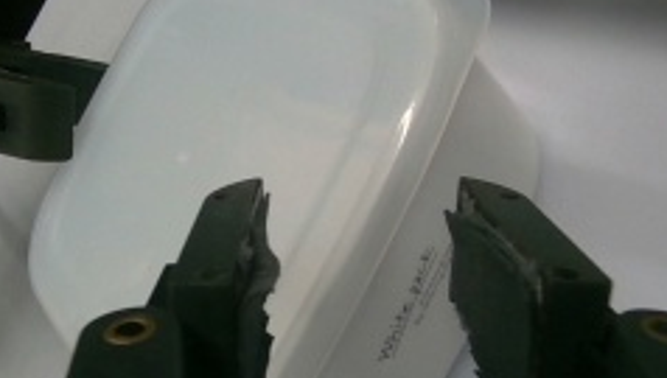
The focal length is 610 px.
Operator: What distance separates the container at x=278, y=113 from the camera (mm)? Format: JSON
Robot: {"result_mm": 136}
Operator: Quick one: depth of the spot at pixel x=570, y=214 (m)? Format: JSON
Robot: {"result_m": 0.153}
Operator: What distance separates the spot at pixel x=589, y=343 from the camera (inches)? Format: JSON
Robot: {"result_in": 2.9}
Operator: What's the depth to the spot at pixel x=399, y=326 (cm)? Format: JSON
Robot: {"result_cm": 13.1}
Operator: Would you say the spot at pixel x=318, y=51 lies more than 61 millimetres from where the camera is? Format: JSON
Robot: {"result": true}
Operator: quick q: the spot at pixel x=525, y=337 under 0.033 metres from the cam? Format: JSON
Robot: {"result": false}
